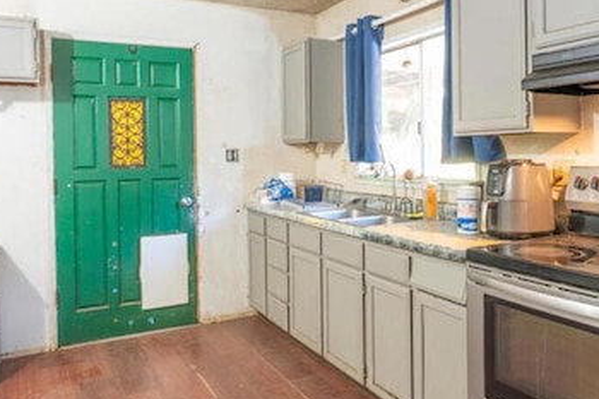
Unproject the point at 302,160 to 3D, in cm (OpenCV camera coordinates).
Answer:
(3, -34, 462)

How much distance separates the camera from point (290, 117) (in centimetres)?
435

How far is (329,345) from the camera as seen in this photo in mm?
3240

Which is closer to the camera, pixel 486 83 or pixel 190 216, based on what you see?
pixel 486 83

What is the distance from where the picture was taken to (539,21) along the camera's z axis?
2.14 m

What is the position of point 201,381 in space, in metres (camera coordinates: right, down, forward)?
(-0.56, 1.04, 3.30)

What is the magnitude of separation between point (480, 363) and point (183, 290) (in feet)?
8.92

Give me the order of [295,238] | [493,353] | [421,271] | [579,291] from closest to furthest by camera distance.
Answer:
[579,291], [493,353], [421,271], [295,238]

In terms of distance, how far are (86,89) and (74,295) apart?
144 cm

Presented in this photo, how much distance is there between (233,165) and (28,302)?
170 cm

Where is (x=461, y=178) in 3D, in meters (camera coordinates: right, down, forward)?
(0.95, -0.12, 3.13)

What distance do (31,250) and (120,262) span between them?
0.58 meters

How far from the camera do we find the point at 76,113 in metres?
3.87

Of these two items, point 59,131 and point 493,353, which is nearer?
point 493,353

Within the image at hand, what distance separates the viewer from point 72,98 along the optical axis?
3848 millimetres

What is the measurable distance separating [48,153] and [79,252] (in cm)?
72

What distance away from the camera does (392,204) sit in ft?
11.7

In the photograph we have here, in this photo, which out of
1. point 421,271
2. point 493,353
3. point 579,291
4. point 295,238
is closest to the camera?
point 579,291

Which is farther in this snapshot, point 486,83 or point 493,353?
point 486,83

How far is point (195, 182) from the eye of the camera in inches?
168

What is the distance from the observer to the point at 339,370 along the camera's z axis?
3.25m

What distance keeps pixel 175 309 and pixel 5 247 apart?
4.04 feet

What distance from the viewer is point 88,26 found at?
388 cm
